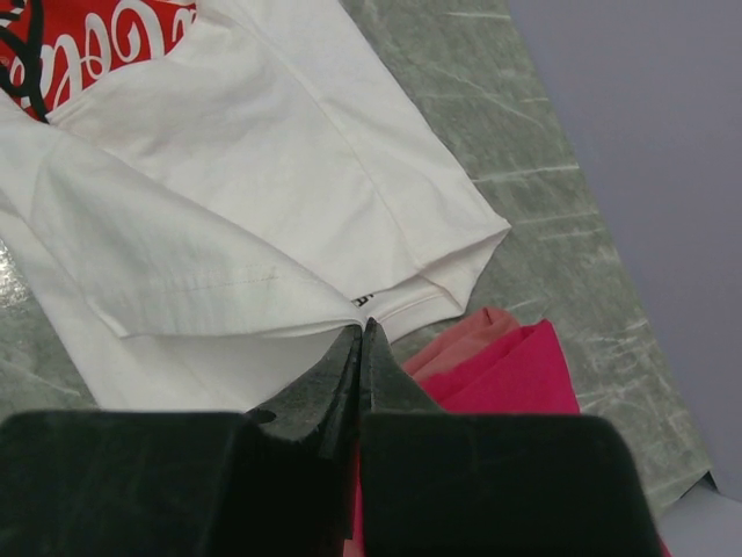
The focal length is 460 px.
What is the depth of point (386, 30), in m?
0.372
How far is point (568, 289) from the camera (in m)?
0.408
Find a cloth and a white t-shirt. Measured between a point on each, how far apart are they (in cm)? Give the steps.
Cloth: at (462, 341), depth: about 33.7 cm
White t-shirt: at (244, 196), depth: about 32.4 cm
Difference across the image: about 18.9 cm
Depth difference = 33.7 - 32.4 = 1.3 cm
Distance = sqrt(difference across the image^2 + depth difference^2) = sqrt(18.9^2 + 1.3^2) = 18.9 cm
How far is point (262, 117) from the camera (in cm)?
32.8
